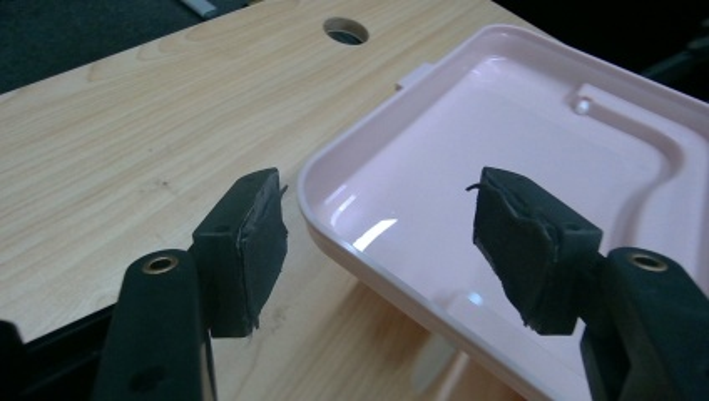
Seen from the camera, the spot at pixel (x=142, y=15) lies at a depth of 126 cm.
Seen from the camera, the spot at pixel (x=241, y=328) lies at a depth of 8 cm.
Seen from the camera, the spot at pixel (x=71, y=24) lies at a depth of 116 cm.
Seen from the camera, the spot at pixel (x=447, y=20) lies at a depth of 44 cm.
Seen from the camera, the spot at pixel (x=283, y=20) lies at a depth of 36 cm.
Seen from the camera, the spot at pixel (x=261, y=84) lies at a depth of 31 cm.
